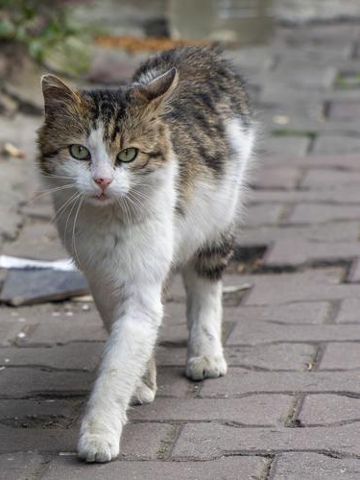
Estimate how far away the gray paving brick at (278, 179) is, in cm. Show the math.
Endpoints: (253, 177), (299, 177)
Actual size ≈ 27.9 cm
Size in the image = 299 − 253 = 46 px
Focal length ≈ 2120 px
Distance from the camera = focal length × actual size ÷ size in the image = 2120 × 27.9 ÷ 46 = 1285.8 cm
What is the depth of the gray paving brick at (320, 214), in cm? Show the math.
Endpoints: (290, 214), (359, 214)
Actual size ≈ 37.8 cm
Size in the image = 359 − 290 = 69 px
Distance from the camera = focal length × actual size ÷ size in the image = 2120 × 37.8 ÷ 69 = 1161.4 cm
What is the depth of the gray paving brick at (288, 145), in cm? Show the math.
Endpoints: (261, 145), (308, 147)
Actual size ≈ 30.9 cm
Size in the image = √((308 − 261)² + (147 − 145)²) = 47 px
Distance from the camera = focal length × actual size ÷ size in the image = 2120 × 30.9 ÷ 47 = 1393.8 cm
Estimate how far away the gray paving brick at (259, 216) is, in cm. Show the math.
Endpoints: (243, 216), (280, 214)
Actual size ≈ 20.9 cm
Size in the image = √((280 − 243)² + (216 − 214)²) = 37 px
Distance from the camera = focal length × actual size ÷ size in the image = 2120 × 20.9 ÷ 37 = 1197.5 cm
